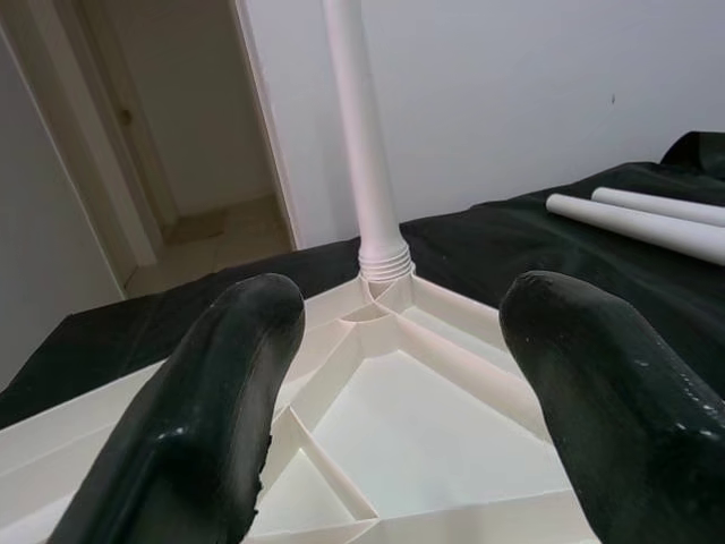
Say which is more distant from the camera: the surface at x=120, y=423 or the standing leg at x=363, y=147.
My answer is the standing leg at x=363, y=147.
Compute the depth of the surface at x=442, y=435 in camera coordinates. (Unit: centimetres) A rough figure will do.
It's 28 cm away.
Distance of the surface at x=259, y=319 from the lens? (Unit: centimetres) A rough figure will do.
It's about 8 cm away.
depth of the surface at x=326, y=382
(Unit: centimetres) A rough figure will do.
Depth: 33 cm.
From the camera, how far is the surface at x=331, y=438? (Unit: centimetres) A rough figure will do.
30 cm from the camera.
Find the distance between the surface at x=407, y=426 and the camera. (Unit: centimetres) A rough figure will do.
Maybe 30 cm.
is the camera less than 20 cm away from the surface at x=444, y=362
No
